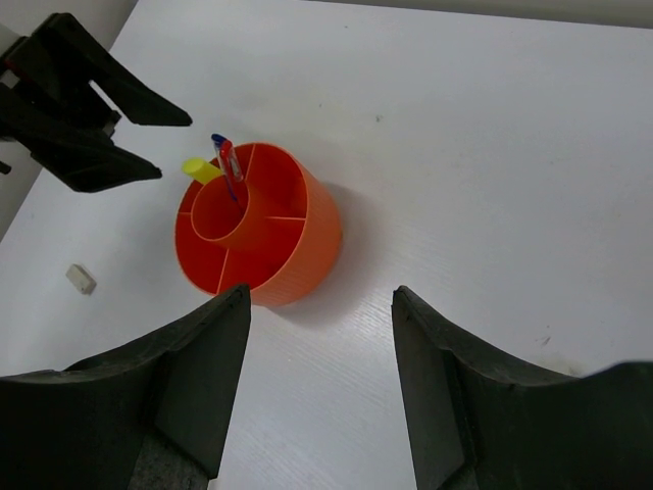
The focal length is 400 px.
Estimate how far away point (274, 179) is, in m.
0.407
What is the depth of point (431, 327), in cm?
10.0
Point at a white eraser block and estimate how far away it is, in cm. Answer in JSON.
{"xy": [78, 276], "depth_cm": 56.2}
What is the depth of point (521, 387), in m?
0.045
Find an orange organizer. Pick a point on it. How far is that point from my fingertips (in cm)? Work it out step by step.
Where the fingertips would meet: at (319, 293), depth ≈ 14.9 cm
Orange organizer: at (272, 242), depth ≈ 36.7 cm
Ahead = object depth - fingertip depth = 36.7 - 14.9 = 21.8 cm
Right of the fingertips ≈ -5.1 cm
Down from the fingertips ≈ -1.9 cm
Straight-line distance = sqrt(ahead^2 + right^2 + down^2) = sqrt(21.8^2 + (-5.1)^2 + (-1.9)^2) = 22.5 cm
